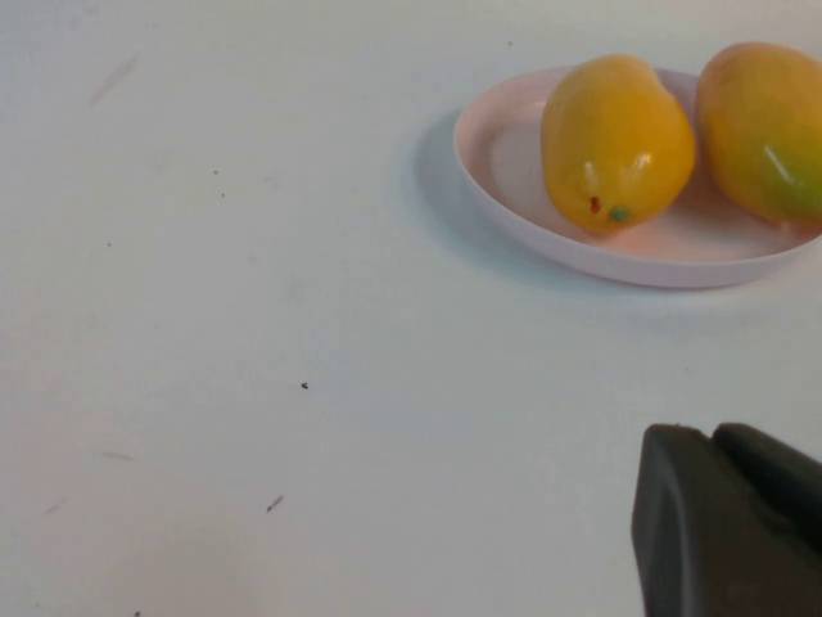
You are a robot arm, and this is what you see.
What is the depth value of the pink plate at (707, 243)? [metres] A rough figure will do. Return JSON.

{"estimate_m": 0.35}

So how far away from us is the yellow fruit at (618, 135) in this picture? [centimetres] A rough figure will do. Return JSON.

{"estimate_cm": 31}

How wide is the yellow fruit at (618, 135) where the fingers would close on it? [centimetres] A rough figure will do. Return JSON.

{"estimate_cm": 6}

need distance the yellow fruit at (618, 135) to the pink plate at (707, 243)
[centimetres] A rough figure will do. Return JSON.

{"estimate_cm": 7}

